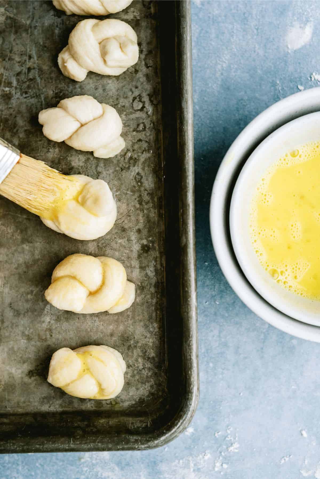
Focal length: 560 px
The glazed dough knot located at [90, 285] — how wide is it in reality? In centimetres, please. I'd estimate 4.2cm.
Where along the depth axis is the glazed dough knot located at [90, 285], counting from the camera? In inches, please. Estimated at 16.8in.
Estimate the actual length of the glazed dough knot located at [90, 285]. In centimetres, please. Maybe 6.3cm.
